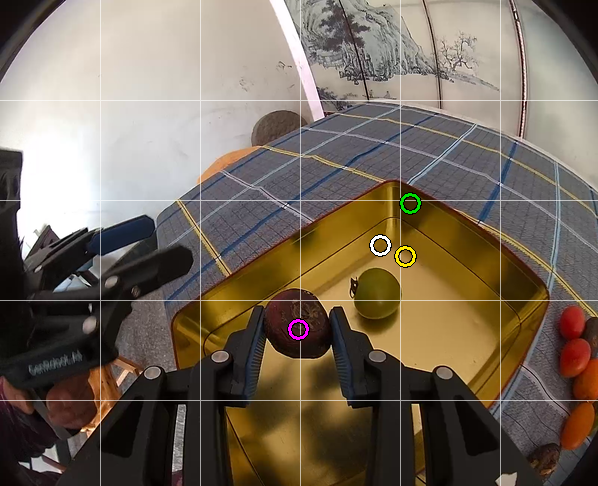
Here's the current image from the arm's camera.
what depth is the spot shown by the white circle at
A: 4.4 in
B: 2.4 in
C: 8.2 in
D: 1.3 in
C: 8.2 in
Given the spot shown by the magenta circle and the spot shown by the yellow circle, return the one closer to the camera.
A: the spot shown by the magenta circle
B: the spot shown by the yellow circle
A: the spot shown by the magenta circle
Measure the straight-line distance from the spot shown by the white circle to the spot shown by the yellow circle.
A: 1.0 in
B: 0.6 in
A: 1.0 in
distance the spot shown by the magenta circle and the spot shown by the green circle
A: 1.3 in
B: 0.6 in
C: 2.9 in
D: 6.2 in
D: 6.2 in
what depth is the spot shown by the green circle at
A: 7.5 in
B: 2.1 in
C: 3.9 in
A: 7.5 in
